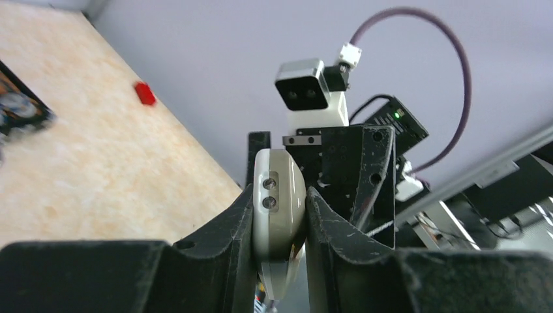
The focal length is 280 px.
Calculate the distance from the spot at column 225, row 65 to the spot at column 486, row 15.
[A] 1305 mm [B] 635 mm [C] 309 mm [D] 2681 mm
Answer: [B] 635 mm
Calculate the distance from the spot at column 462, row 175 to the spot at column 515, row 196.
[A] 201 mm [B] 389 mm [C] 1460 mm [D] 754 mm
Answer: [A] 201 mm
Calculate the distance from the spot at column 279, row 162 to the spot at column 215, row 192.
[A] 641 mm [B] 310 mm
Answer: [A] 641 mm
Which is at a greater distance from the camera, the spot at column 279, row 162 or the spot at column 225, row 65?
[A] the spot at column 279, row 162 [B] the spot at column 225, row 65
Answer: [B] the spot at column 225, row 65
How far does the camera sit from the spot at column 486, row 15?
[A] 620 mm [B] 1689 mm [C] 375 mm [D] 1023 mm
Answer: [A] 620 mm
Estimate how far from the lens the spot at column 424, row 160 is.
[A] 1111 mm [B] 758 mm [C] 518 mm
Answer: [B] 758 mm
